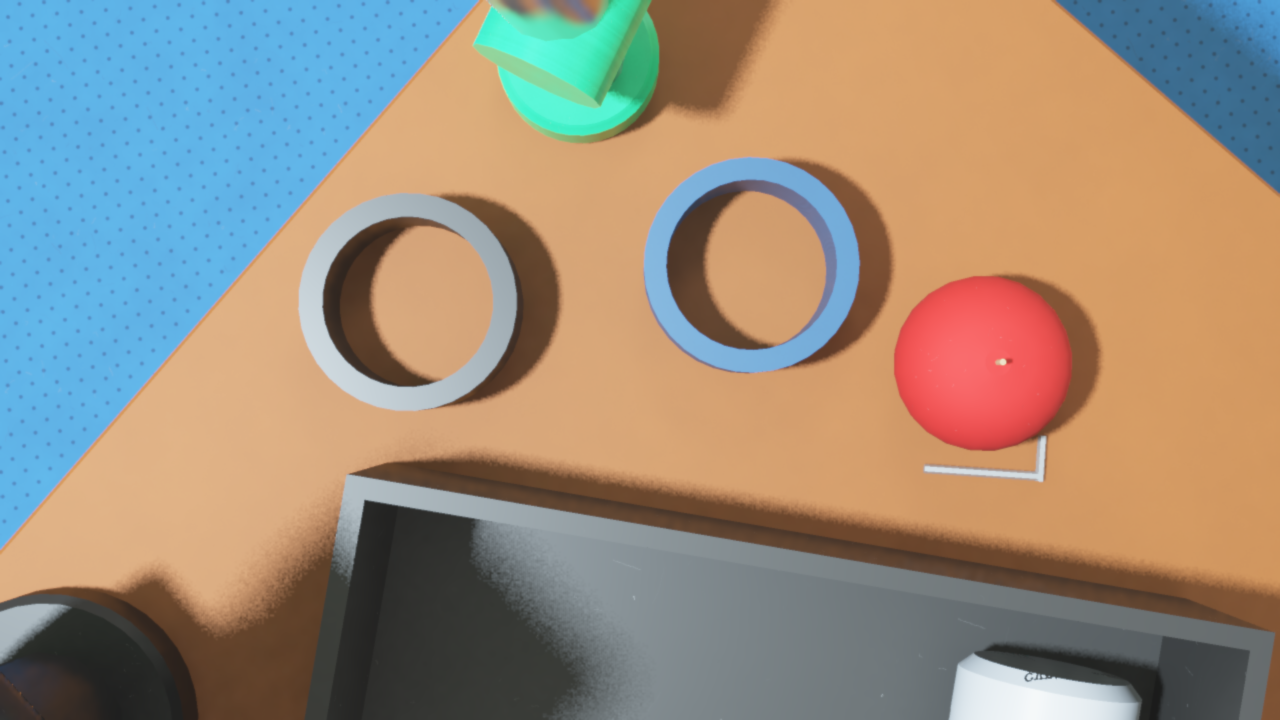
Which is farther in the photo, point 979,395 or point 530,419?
point 530,419

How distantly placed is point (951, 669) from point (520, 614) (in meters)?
0.203

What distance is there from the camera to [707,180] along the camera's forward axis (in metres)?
0.809

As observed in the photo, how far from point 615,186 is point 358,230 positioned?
0.126m

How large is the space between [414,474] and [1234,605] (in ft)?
1.270

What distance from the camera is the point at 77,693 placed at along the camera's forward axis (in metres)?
0.780

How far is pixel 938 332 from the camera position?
792 mm

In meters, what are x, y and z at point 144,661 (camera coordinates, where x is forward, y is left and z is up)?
(0.819, 0.223, -0.136)

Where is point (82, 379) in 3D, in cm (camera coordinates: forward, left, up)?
(164.9, 50.5, -1.8)

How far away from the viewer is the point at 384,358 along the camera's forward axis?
2.808 ft

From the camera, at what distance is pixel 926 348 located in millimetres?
794

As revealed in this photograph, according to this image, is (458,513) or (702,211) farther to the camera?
(702,211)

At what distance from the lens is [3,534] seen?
1.647 m

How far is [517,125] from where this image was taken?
33.76 inches

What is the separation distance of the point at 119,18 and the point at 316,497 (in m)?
0.939

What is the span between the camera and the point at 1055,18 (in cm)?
85.8

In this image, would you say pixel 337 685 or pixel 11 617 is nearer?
pixel 337 685
